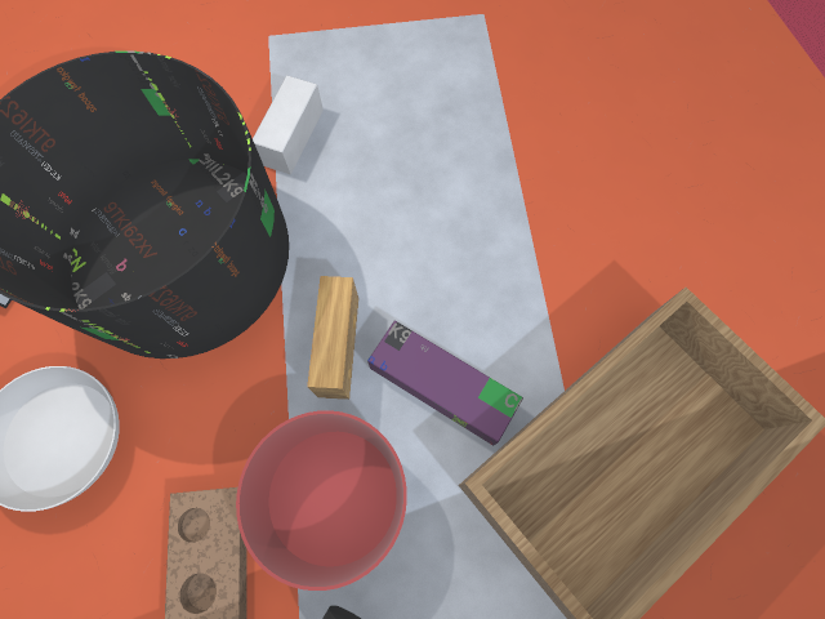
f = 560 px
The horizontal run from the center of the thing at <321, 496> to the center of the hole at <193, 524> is 11 cm.
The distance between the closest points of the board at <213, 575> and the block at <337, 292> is 9 cm.
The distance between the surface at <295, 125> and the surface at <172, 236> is 16 cm.
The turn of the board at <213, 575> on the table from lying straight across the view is 85 degrees.
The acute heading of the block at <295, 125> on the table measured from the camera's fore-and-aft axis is 21 degrees.
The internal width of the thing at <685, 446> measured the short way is 12 cm.
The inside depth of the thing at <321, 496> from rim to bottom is 6 cm.
